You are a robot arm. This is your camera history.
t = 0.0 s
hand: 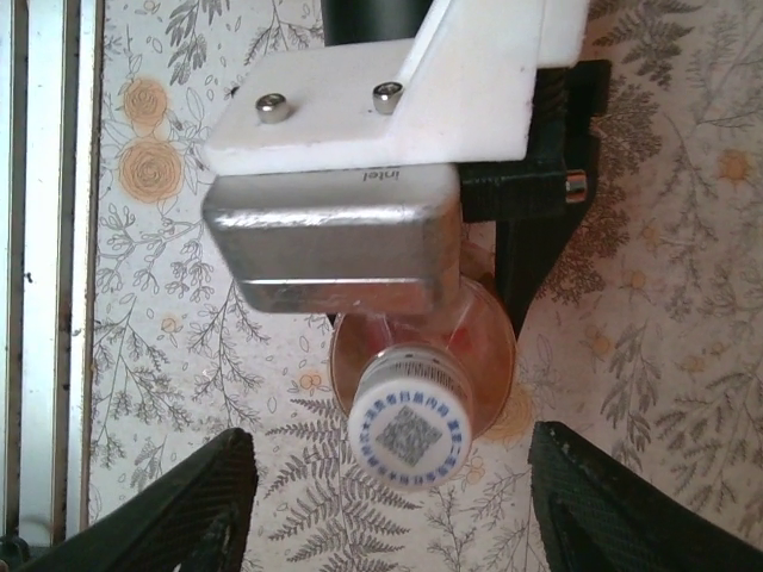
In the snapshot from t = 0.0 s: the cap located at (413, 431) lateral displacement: right: 5 mm
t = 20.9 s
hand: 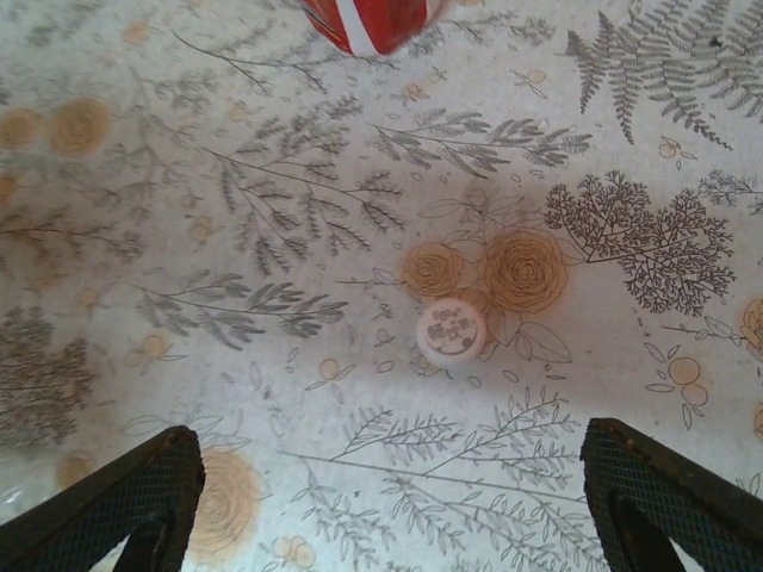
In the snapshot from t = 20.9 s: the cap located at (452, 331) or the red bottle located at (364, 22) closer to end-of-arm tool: the cap
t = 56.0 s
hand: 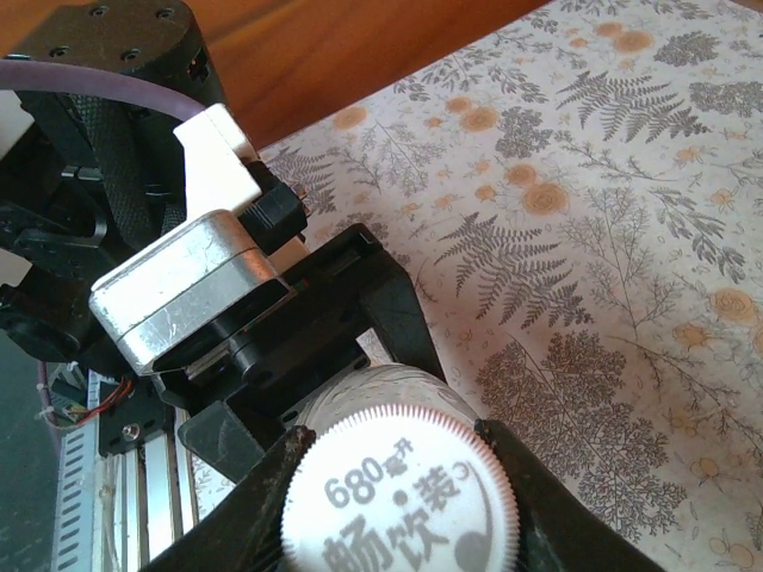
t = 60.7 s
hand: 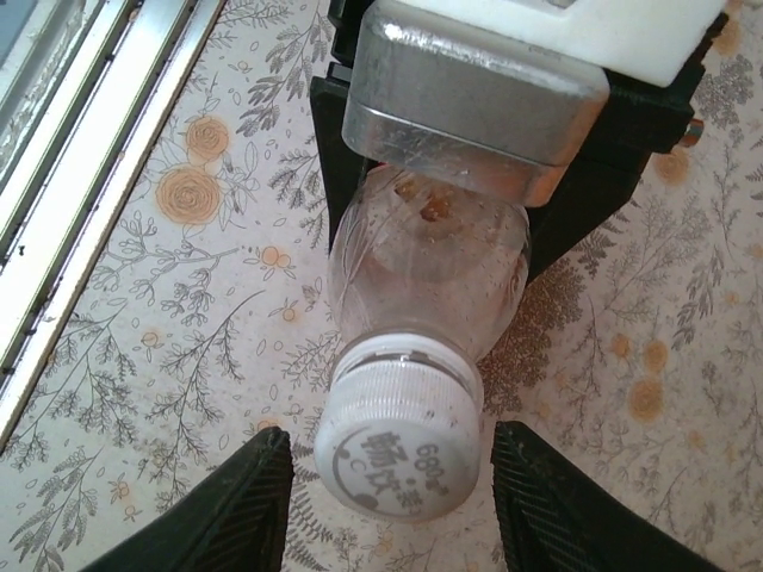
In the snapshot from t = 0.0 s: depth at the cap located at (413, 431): 104 mm
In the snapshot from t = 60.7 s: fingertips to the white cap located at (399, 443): 13 mm
